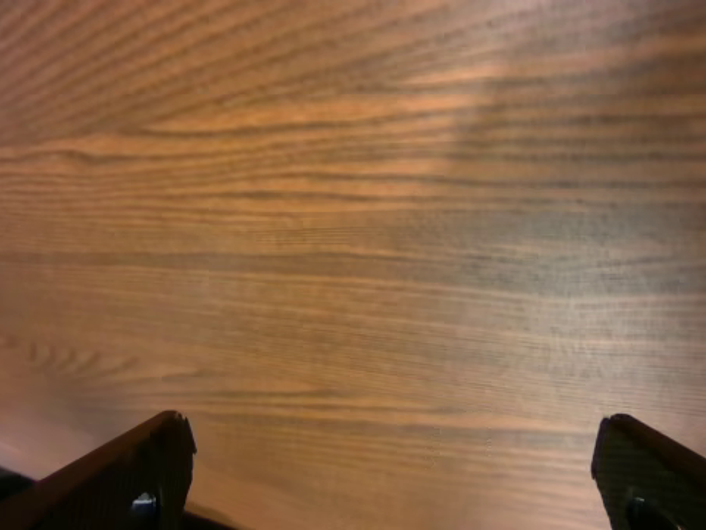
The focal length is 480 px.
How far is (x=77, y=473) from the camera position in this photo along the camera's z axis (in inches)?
2.75

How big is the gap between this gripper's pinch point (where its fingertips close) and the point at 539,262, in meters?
0.115

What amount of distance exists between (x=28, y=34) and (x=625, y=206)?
0.292 m

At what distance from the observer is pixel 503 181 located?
0.174m

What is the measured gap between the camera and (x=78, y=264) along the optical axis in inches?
13.56

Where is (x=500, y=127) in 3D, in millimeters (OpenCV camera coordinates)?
(53, -49, 165)

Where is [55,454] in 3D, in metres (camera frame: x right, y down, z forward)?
(-0.352, 0.225, 0.595)

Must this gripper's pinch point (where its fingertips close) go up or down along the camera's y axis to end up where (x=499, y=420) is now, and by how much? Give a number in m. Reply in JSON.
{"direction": "down", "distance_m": 0.044}

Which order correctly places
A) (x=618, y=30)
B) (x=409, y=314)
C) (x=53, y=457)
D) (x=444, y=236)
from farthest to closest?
(x=53, y=457)
(x=409, y=314)
(x=444, y=236)
(x=618, y=30)

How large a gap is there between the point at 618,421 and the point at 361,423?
21.9cm

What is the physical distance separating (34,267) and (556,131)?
38.2 cm

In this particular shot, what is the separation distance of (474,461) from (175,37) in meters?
0.256

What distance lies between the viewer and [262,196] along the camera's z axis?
234 millimetres

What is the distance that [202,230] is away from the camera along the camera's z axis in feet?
0.873

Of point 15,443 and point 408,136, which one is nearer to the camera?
point 408,136

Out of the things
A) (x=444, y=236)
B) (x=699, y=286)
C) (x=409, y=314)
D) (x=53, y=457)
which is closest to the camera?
(x=699, y=286)

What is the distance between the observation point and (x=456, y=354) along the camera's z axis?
226 millimetres

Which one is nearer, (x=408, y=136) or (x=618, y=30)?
(x=618, y=30)

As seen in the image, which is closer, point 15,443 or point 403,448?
point 403,448

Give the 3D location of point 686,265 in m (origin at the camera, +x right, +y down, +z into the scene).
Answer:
(0.117, 0.000, 0.157)

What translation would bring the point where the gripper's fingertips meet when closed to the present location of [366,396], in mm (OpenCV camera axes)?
(1, 41, 178)

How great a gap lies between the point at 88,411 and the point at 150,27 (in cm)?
39.1

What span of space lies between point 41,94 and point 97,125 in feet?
0.129

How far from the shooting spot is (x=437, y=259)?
0.204 m

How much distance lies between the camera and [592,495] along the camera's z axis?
23.0 cm

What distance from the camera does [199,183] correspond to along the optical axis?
0.250 m

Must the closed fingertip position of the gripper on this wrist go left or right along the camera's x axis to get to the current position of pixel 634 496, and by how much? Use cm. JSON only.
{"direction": "right", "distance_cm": 4.0}
